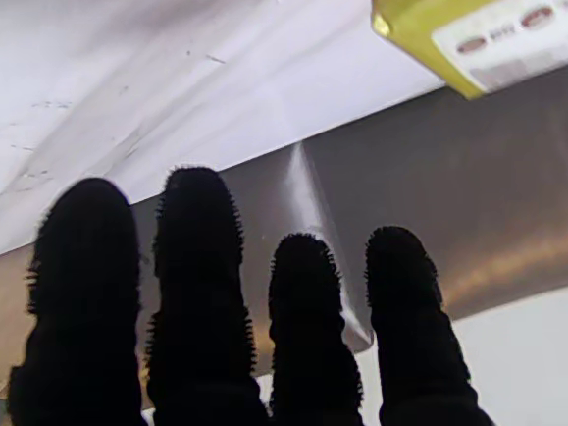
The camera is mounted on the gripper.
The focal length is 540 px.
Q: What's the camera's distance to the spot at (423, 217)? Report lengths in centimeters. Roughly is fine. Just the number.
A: 43
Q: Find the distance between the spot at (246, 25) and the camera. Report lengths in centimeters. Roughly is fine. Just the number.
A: 25
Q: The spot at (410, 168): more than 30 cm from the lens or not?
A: Yes.
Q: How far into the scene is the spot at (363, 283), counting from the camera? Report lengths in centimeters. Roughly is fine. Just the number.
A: 43
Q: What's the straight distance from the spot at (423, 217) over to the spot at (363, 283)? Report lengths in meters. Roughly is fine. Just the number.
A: 0.07
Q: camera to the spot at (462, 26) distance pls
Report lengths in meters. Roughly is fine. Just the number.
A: 0.13
